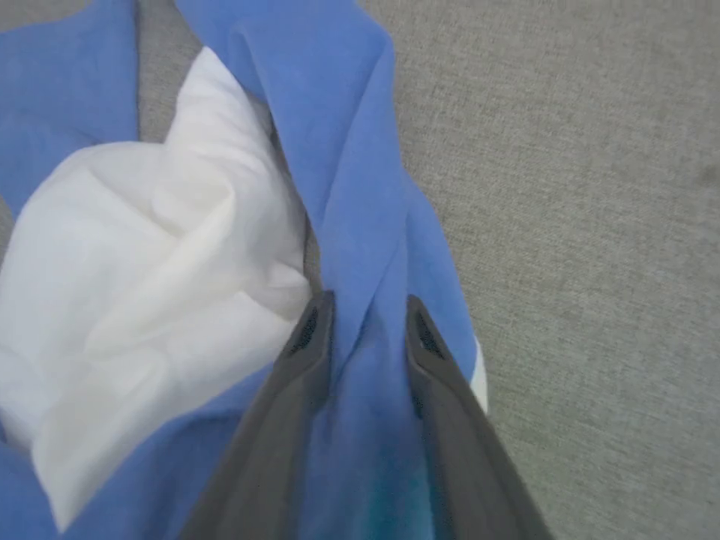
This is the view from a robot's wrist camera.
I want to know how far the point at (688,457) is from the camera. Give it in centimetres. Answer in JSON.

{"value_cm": 11}

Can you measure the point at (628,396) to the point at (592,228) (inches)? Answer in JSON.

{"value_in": 2}

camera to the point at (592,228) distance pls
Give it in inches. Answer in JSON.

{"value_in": 5}

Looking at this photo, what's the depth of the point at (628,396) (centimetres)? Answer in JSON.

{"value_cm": 12}

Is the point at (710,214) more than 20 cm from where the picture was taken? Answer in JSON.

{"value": false}

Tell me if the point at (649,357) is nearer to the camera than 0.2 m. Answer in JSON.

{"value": true}

